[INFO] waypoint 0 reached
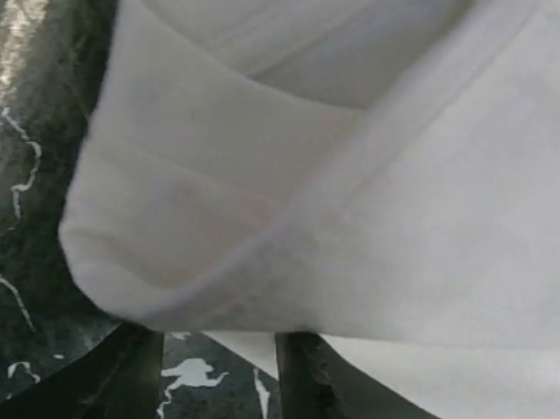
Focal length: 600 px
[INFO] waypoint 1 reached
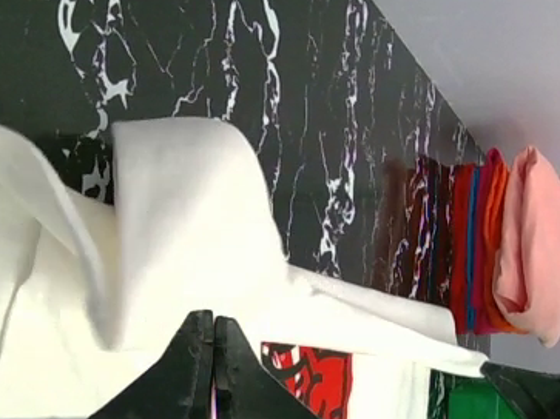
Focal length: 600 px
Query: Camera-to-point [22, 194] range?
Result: 224 millimeters
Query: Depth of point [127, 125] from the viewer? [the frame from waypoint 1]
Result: 260 millimeters
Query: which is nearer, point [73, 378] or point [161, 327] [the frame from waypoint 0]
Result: Point [73, 378]
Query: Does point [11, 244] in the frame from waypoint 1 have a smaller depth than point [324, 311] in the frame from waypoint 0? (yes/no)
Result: No
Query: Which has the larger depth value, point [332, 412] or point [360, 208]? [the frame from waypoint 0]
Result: Point [360, 208]
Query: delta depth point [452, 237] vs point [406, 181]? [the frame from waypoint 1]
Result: 142 millimeters
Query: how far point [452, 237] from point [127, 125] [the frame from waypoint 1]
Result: 609 millimeters
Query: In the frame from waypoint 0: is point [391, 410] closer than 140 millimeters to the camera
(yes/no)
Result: Yes
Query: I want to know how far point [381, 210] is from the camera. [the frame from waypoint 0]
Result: 138 millimeters
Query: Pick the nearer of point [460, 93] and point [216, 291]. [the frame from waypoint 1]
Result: Point [216, 291]
